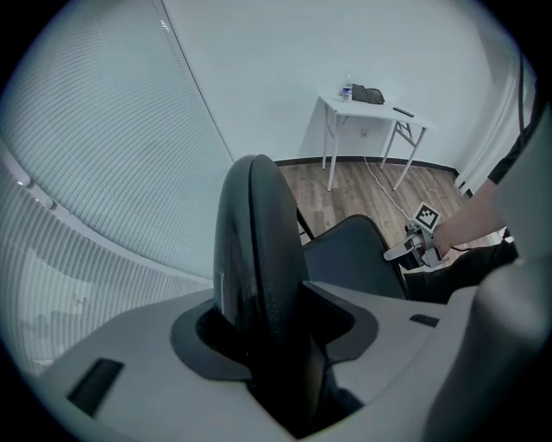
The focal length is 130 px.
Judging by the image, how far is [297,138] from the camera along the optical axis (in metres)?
1.288

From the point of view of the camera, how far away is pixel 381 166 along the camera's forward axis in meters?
1.293

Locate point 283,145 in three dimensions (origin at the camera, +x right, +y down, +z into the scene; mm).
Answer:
(74, -851, 1368)

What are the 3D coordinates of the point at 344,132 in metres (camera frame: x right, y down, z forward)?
(0.728, -0.941, 1.154)

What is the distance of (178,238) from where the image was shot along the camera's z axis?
621mm

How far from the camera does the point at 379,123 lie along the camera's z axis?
3.227 ft

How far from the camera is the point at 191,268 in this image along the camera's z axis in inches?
26.65

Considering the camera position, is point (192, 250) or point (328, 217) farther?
point (328, 217)

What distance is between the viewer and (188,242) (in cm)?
68.6

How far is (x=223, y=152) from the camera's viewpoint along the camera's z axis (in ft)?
3.588

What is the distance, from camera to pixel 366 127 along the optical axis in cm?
105.6

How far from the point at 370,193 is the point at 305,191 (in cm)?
68.5

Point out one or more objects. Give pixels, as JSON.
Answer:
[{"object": "backrest", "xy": [254, 232]}]

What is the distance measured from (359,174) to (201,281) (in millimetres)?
1820

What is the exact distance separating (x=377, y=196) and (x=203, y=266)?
1664mm

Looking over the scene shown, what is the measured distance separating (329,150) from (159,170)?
1.564m

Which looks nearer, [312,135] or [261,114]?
[261,114]

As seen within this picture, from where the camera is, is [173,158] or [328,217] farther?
[328,217]
